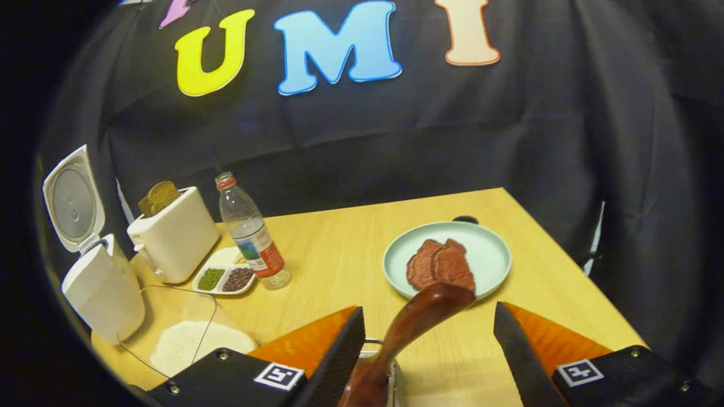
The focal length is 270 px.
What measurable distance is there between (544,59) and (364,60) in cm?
50.0

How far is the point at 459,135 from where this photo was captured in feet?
2.11

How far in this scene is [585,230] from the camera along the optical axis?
1.831 ft

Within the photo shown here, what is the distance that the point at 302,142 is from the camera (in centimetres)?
71.2

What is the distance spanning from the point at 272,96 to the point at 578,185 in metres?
0.91

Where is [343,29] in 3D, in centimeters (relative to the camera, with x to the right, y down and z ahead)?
(-8.6, -52.9, 57.7)

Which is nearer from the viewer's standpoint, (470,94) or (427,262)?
(427,262)

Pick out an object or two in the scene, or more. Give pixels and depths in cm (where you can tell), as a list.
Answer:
- white rice cooker (103, 299)
- water bottle (251, 235)
- dark red wooden spoon (411, 323)
- wooden table (359, 269): 43.7 cm

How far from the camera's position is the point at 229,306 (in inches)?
15.71

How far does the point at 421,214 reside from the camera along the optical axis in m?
0.56

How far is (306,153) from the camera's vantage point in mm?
724

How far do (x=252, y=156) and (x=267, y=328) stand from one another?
57.6cm

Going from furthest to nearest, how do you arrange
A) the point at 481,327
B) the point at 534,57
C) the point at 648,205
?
the point at 534,57, the point at 648,205, the point at 481,327

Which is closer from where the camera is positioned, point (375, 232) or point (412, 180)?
point (375, 232)

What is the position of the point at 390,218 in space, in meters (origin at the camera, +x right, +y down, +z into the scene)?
(0.062, 0.038, 0.577)

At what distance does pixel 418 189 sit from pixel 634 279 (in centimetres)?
66.1

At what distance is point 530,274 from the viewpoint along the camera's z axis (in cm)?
31.0

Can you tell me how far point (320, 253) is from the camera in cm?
50.7
